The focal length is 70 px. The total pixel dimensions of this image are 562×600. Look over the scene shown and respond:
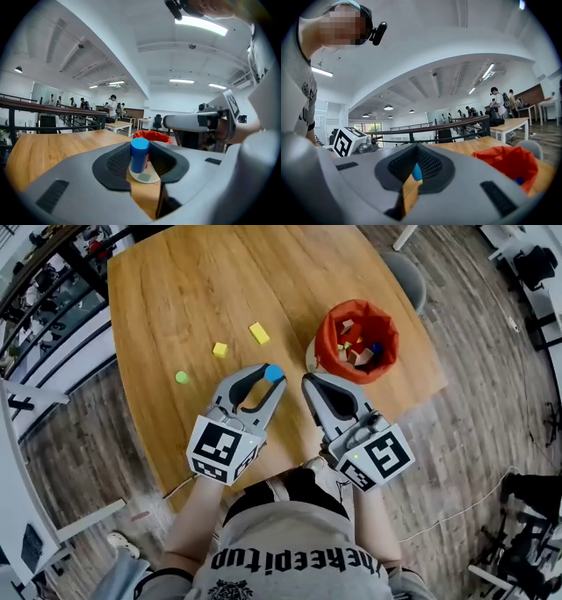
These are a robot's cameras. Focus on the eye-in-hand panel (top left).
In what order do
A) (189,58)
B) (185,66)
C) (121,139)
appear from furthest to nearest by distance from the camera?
(185,66)
(189,58)
(121,139)

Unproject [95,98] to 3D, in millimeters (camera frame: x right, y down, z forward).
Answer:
(-4166, -1146, 5599)

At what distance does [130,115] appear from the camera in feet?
15.678

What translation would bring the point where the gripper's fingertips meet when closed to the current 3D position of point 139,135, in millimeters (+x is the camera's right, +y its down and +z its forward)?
(-9, 65, 192)

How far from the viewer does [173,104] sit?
4.088 meters

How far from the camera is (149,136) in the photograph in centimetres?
36.4

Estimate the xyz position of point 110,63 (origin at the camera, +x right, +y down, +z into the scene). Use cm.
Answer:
(-139.9, -231.2, 272.5)

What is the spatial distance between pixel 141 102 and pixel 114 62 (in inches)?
140.22

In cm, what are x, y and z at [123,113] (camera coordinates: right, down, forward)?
(-110.1, 23.1, 445.3)

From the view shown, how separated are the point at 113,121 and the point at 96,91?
557.5 cm

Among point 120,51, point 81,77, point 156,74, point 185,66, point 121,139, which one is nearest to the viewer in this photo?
point 121,139

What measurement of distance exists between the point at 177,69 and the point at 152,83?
1894 mm

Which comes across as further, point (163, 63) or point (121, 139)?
point (163, 63)

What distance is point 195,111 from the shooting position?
356.6cm

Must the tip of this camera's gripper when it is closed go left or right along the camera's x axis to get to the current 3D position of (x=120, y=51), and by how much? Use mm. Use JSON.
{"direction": "left", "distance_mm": 422}

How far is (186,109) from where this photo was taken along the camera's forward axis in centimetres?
382.7

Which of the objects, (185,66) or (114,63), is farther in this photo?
(185,66)

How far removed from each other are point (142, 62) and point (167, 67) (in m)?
1.225

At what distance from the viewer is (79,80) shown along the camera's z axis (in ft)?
13.298

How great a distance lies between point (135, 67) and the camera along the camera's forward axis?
6.379ft

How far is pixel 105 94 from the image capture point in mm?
5363

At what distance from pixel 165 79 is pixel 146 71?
1.437m

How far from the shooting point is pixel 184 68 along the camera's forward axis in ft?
8.283

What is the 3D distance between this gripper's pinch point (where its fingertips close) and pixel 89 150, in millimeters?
471

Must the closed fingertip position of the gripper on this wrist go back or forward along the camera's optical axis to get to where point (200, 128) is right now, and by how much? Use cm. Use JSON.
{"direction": "back", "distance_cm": 2.8}

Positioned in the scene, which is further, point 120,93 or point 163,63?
point 120,93

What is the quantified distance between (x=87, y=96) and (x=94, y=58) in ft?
12.374
